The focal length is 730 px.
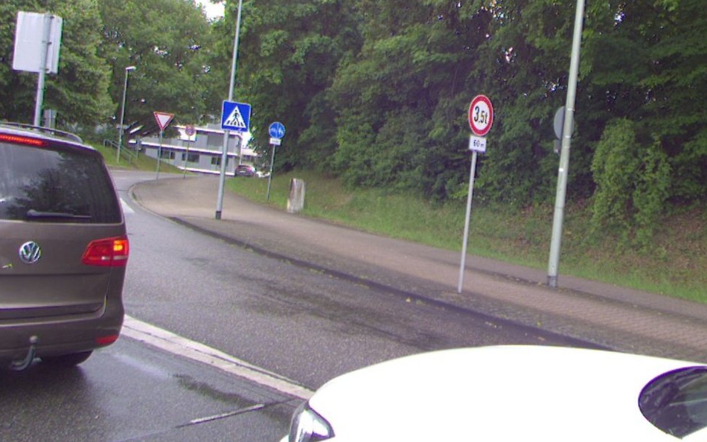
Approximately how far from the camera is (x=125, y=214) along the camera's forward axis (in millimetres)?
5266

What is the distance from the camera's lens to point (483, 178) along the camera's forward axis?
2123 centimetres

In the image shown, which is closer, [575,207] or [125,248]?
[125,248]

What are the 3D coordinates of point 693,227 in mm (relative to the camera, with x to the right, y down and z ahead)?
(8061, 148, 16601)

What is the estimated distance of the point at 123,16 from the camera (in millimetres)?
72709

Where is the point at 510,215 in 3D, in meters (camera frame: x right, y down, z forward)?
(4.42, -0.14, 20.31)

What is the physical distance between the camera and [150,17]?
7286cm

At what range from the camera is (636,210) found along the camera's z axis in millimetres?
18137

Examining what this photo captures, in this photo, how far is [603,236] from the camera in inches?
695

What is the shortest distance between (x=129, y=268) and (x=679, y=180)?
14941mm

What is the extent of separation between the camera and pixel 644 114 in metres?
18.3

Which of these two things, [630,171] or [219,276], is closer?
[219,276]

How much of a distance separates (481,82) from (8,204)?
17.2 meters

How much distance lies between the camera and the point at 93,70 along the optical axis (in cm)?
5631

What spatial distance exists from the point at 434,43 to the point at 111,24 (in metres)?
60.0

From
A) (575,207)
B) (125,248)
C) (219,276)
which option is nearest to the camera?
(125,248)

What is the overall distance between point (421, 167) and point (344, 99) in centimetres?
766

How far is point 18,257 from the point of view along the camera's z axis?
4.39 m

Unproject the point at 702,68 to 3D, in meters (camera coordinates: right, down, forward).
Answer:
(7.30, -3.09, 14.59)

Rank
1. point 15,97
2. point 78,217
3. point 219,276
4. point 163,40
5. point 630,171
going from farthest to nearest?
point 163,40
point 15,97
point 630,171
point 219,276
point 78,217

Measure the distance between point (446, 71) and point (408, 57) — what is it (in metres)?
3.35

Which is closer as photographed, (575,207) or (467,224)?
(575,207)

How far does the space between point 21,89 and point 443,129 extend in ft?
140
